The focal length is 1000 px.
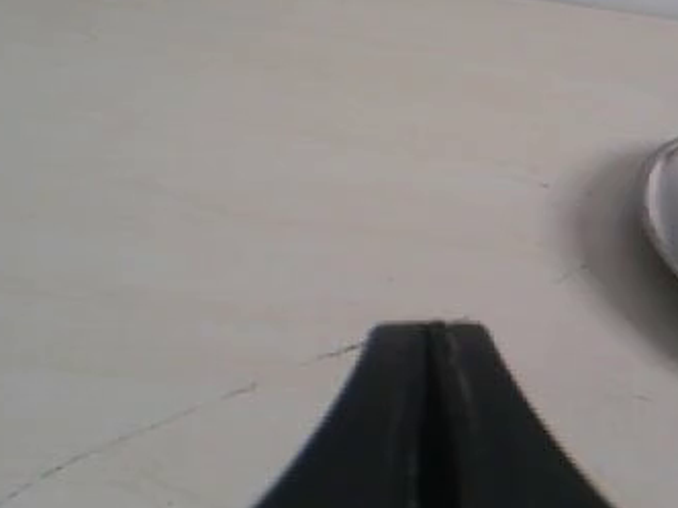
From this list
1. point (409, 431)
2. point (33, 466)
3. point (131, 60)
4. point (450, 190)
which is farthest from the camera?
point (131, 60)

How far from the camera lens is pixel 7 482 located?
33.7 cm

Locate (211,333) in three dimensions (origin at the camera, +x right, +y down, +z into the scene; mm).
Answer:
(-48, 30, 395)

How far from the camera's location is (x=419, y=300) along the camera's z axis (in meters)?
0.421

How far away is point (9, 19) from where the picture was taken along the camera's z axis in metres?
0.573

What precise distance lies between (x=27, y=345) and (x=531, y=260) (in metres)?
0.210

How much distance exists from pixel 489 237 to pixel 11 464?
0.719 ft

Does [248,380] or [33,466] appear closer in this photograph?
[33,466]

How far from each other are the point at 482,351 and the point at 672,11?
640 millimetres

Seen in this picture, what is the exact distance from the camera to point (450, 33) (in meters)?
0.621

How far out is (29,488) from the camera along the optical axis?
0.336 m

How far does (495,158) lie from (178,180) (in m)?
0.161

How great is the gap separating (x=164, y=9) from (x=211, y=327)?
0.278 metres

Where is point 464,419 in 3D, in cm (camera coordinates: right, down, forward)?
(1.2, 1.5, 9.4)

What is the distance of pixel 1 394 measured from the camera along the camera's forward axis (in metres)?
0.363

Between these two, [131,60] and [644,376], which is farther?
[131,60]

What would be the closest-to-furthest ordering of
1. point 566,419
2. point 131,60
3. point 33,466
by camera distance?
1. point 33,466
2. point 566,419
3. point 131,60

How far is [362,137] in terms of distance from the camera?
514 millimetres

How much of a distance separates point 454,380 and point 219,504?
0.819 feet

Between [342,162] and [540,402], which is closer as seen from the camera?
[540,402]

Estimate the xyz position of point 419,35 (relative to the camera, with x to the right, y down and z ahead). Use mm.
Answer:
(50, -136, 617)

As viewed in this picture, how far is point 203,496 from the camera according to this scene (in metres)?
0.338

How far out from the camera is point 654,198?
0.464 meters
